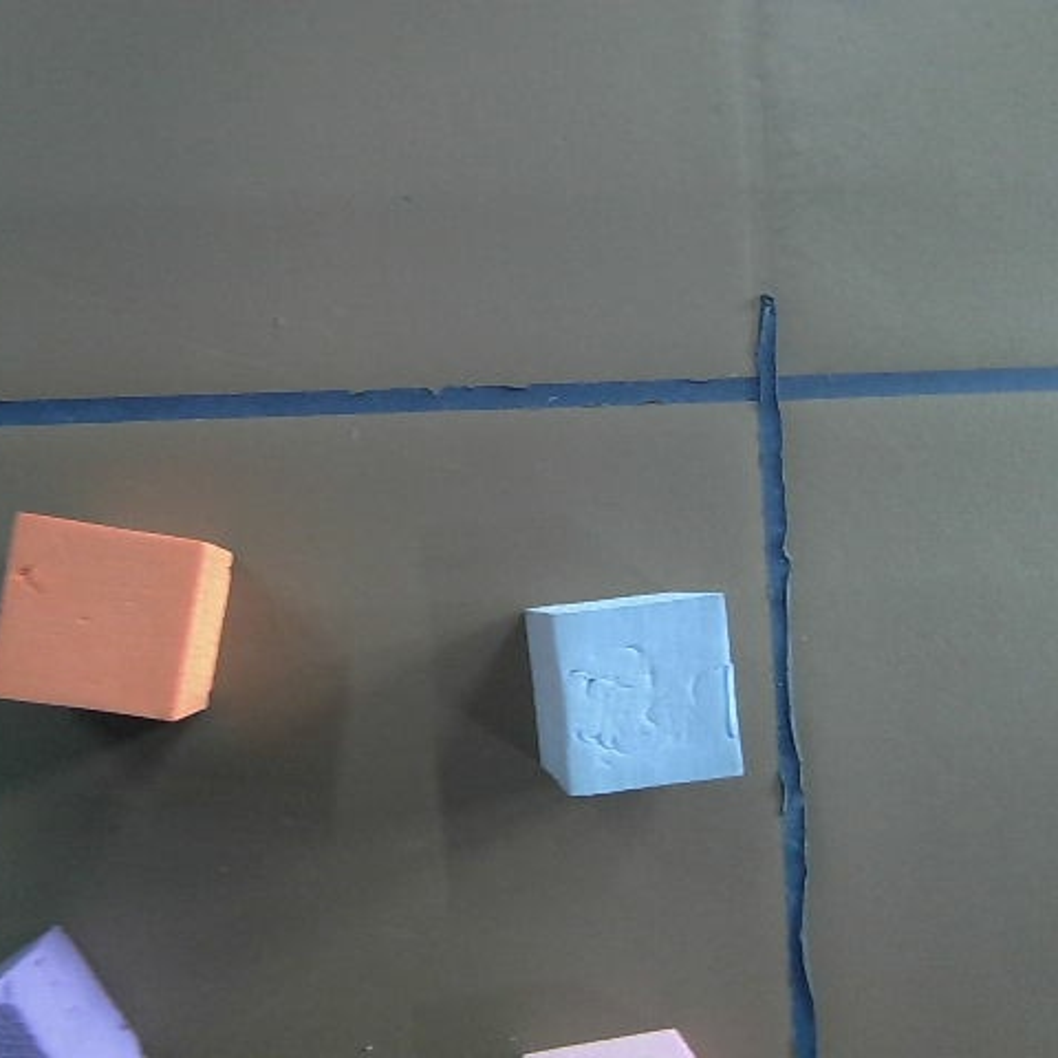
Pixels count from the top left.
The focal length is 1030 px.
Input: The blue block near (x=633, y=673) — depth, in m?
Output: 0.340 meters
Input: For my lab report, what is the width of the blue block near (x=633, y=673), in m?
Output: 0.069 meters
